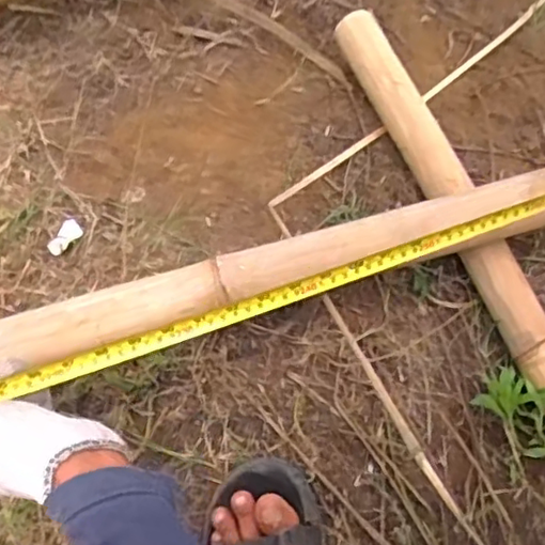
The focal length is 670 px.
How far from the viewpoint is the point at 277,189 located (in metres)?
0.736

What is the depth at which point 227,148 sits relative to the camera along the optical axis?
761 mm

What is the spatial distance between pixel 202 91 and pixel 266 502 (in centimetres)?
48.1

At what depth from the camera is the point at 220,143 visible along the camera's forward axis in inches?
30.08

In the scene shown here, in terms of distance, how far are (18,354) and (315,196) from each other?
13.24 inches

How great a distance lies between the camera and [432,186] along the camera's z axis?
68.8 centimetres

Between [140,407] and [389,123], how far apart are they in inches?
15.47

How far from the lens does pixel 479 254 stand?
25.11 inches

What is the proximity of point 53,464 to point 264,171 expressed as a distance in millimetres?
417

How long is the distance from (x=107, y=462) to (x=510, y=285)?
1.326 ft

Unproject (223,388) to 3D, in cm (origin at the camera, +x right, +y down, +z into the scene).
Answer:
(-4.7, 11.3, 64.6)

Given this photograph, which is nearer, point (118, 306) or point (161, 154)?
point (118, 306)

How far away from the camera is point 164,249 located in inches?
28.48

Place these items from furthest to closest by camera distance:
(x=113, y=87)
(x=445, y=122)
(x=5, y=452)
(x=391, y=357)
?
1. (x=113, y=87)
2. (x=445, y=122)
3. (x=391, y=357)
4. (x=5, y=452)

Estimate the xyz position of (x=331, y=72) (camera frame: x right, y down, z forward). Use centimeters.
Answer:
(6.9, -22.9, 78.4)

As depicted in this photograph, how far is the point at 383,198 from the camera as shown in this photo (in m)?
0.715

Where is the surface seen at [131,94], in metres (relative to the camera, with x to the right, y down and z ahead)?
(-0.163, -0.206, 0.806)

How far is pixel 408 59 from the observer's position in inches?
30.76

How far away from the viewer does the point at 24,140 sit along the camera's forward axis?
779 millimetres

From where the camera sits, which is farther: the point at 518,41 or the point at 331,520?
the point at 518,41

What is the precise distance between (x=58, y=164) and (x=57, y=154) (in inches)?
0.48

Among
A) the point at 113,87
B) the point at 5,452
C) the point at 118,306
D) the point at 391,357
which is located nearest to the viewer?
the point at 5,452

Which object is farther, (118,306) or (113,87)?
(113,87)
